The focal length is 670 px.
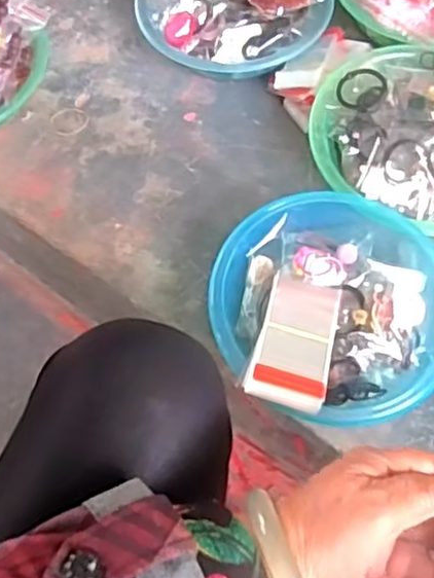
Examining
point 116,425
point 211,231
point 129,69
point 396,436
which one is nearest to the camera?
point 116,425

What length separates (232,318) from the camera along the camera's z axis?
659 mm

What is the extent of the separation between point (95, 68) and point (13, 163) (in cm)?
17.0

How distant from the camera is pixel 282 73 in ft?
2.554

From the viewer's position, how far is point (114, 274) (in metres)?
0.723

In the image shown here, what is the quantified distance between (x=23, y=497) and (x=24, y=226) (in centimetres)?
41.5

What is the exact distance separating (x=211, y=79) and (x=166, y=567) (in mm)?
639

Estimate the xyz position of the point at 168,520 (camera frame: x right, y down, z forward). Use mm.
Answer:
(-24, 111, 341)

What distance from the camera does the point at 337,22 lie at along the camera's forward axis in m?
0.838

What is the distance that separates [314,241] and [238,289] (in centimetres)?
9.3

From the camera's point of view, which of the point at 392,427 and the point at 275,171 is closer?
the point at 392,427

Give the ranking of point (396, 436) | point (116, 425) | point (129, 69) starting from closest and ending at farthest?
1. point (116, 425)
2. point (396, 436)
3. point (129, 69)

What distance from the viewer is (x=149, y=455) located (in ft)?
1.299

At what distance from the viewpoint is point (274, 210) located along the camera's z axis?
66.2 cm

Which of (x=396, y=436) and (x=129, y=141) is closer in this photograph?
(x=396, y=436)

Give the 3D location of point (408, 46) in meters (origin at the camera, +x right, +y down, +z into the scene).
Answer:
(0.222, -0.280, 0.757)

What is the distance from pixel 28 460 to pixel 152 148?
0.465 meters

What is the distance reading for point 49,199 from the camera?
75.9cm

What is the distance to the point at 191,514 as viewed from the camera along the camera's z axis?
371 mm

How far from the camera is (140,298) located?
716 millimetres

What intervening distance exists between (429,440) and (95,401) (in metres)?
0.373

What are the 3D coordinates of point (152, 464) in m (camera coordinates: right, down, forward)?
(-0.037, 0.098, 0.396)

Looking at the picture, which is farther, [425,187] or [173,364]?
[425,187]
